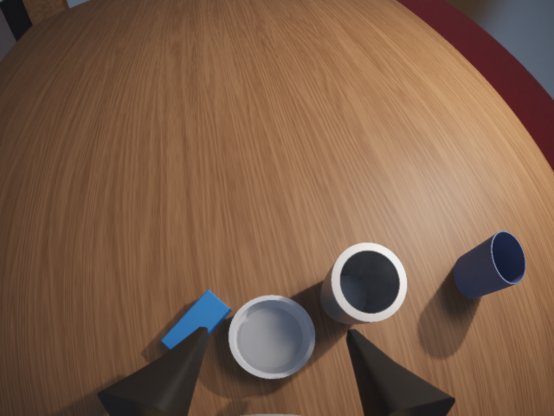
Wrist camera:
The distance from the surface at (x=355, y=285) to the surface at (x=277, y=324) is 0.064 metres.
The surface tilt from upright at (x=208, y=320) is 90°.
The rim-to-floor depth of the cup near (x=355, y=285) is 0.049 metres.
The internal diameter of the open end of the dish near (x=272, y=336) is 0.049 metres.
